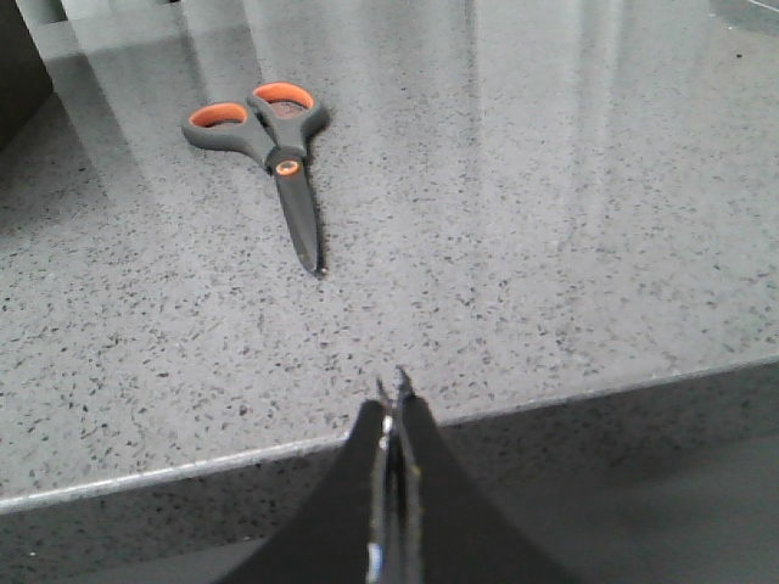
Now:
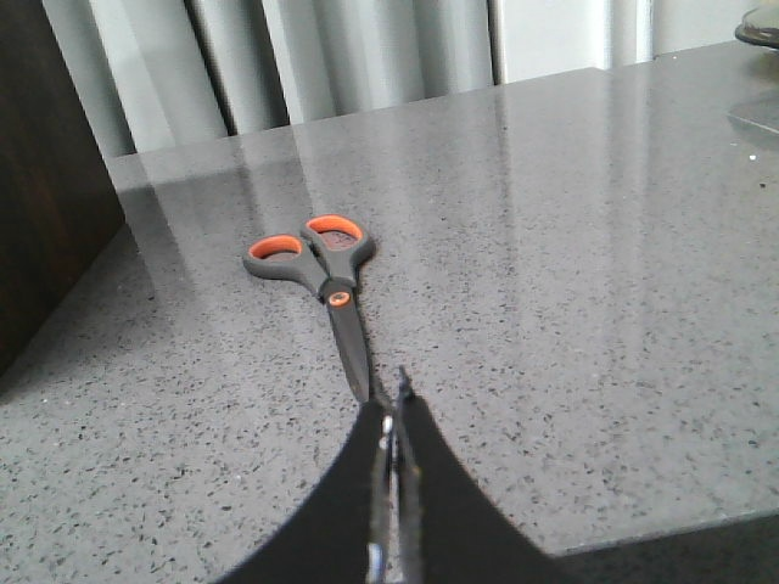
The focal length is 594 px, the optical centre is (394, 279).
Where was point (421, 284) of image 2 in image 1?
[377, 155]
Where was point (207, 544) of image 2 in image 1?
[142, 410]
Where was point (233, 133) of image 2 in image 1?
[175, 1]
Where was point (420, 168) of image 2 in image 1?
[380, 37]
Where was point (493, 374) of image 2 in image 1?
[449, 242]
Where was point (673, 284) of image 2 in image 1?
[641, 152]
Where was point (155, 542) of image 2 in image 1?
[85, 409]
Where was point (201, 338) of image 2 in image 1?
[137, 209]
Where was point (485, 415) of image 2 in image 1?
[438, 282]
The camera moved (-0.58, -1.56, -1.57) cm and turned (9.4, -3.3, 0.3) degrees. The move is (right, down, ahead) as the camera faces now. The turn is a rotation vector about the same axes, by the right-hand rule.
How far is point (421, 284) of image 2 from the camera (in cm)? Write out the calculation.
In image 1: (377, 155)
Lens distortion: small
Corrected for the turn = (377, 155) rotated by (-9.4, 3.3, -0.3) degrees = (411, 254)
Shift in y = 254 − 284 = -30 px
Pixels from centre = 254 − 279 = -25 px
Depth = (focal length × move down − pixels from centre × move ahead) ÷ shift = (594 × (-1.56) − (-25) × (-1.57)) ÷ (-30) = (-926.64 − 39.25) ÷ (-30) = -965.89 ÷ (-30) = 32.2 cm
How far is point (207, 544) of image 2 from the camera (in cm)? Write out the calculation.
In image 1: (142, 410)
Lens distortion: small
Corrected for the turn = (142, 410) rotated by (-9.4, 3.3, -0.3) degrees = (171, 514)
Shift in x = 171 − 207 = -36 px
Pixels from centre = 171 − 394 = -223 px
Depth = (focal length × move right − pixels from centre × move ahead) ÷ shift = (594 × (-0.58) − (-223) × (-1.57)) ÷ (-36) = (-344.52 − 350.11) ÷ (-36) = -694.63 ÷ (-36) = 19.3 cm
